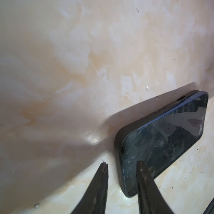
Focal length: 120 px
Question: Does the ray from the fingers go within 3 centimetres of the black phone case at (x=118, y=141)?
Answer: Yep.

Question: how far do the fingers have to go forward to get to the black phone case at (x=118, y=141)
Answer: About 0.7 inches.

